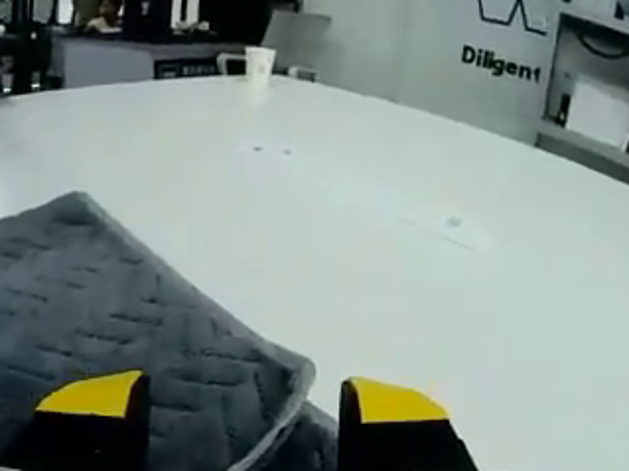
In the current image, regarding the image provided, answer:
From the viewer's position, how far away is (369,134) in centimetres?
62.2

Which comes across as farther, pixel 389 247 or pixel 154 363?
pixel 389 247

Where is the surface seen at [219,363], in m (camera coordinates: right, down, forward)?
(-0.037, 0.054, 0.164)

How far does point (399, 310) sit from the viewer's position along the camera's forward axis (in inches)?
9.47

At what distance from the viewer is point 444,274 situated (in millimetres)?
286

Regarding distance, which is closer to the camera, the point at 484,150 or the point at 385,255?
the point at 385,255

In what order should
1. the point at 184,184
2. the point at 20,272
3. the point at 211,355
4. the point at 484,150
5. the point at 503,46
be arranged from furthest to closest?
the point at 503,46
the point at 484,150
the point at 184,184
the point at 20,272
the point at 211,355

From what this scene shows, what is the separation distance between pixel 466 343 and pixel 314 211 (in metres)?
0.17

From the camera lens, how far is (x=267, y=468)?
0.428 ft

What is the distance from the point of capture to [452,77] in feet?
7.92

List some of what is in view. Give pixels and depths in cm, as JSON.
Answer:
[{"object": "table", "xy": [448, 270], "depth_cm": 29.1}]

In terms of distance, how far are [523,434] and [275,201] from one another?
258 mm

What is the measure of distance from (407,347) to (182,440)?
125mm

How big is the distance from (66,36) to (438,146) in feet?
9.79

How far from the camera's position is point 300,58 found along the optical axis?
7.866 feet

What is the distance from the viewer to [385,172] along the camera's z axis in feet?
1.53

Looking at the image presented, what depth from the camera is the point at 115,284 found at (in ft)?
0.65

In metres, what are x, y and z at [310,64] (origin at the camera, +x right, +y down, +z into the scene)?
(0.003, -1.036, 2.392)
